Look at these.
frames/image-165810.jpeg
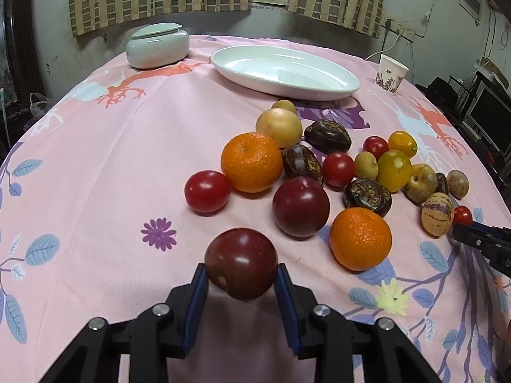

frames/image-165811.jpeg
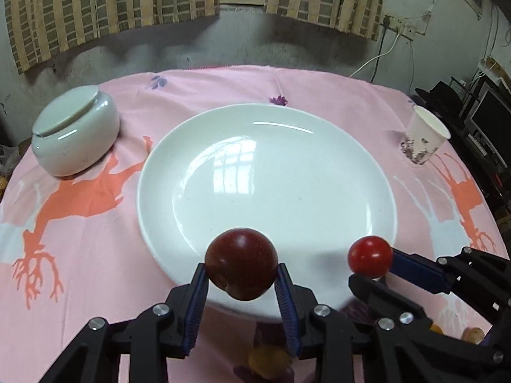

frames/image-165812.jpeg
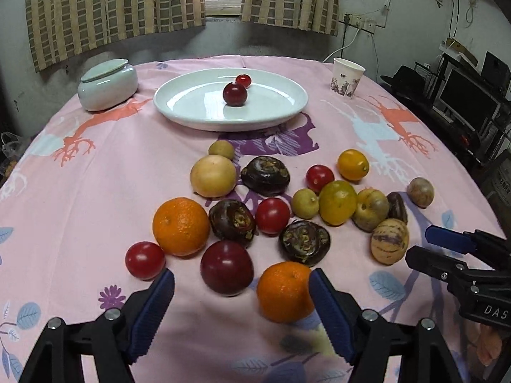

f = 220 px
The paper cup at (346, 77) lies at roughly 14.0 in from the camera.
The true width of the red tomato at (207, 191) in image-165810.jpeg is 1.2 in.
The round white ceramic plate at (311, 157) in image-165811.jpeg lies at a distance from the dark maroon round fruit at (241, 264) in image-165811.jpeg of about 7.6 in.
